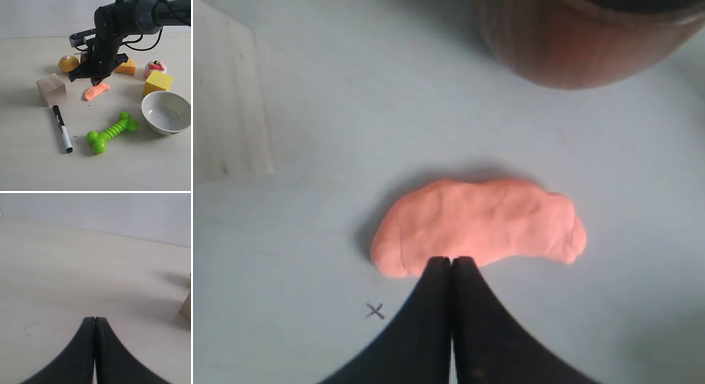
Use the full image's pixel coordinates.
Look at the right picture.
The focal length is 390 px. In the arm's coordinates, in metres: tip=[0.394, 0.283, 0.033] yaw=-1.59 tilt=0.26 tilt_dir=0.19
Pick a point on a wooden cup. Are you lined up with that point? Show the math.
Wooden cup: at (577, 41)
Going straight down, the gripper lands at: (455, 247)
Offset right in the picture ≈ 0.031 m
Offset up in the picture ≈ 0.071 m
Picture right, in the arm's axes = (cos(yaw), sin(yaw)) = (cos(-1.59), sin(-1.59)) = (-0.019, -1.000)
Picture up, in the arm's axes = (-sin(yaw), cos(yaw)) = (1.000, -0.019)
Move = offset right × picture right + offset up × picture up = 0.031 × (-0.019, -1.000) + 0.071 × (1.000, -0.019) = (0.070, -0.032) m
Target = tip + move = (0.394, 0.283) + (0.070, -0.032) = (0.464, 0.251) m
Distance to move = √(0.070² + (-0.032)²) = 0.077 m
Lined up (within 0.02 m)? 0.077 ≥ 0.02, so no
